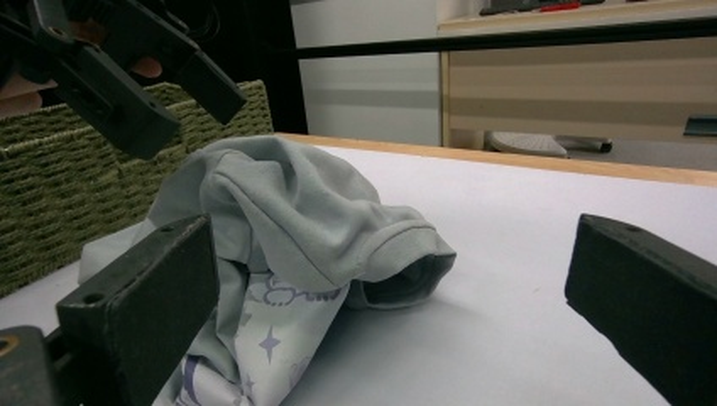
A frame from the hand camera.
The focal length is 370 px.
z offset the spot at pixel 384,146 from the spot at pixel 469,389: 39.0 cm.
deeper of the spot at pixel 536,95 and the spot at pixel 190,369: The spot at pixel 536,95.
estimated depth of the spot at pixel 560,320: 23.2 cm.
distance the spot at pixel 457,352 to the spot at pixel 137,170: 37.8 cm.
